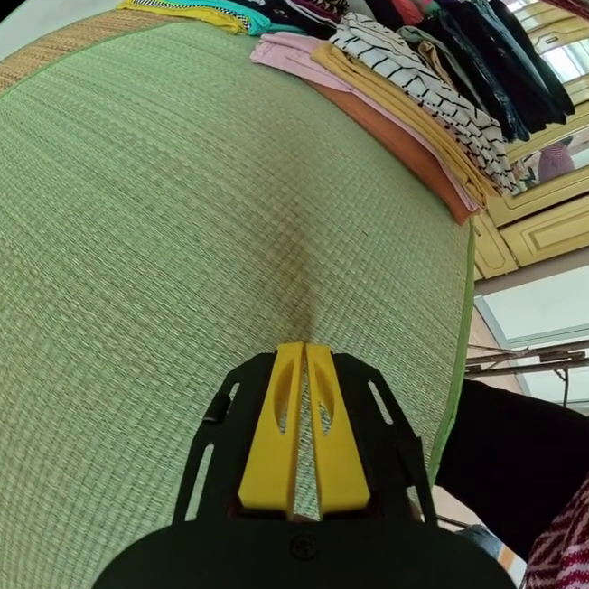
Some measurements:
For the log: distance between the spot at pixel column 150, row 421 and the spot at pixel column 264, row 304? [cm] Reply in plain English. Going straight from the spot at pixel column 150, row 421 to the spot at pixel column 264, row 304 covers 13.2 cm.
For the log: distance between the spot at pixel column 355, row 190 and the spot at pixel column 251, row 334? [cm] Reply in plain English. Going straight from the spot at pixel column 355, row 190 to the spot at pixel column 251, row 334 covers 25.0 cm.
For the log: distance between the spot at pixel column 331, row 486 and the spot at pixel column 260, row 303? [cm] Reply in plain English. Going straight from the spot at pixel column 331, row 486 to the spot at pixel column 260, row 303 covers 17.8 cm.
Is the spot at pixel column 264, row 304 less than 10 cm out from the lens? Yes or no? No.
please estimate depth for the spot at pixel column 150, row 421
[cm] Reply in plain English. The spot at pixel column 150, row 421 has a depth from the camera of 15.1 cm.
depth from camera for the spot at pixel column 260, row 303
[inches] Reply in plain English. The spot at pixel column 260, row 303 has a depth from the camera of 8.8 in.
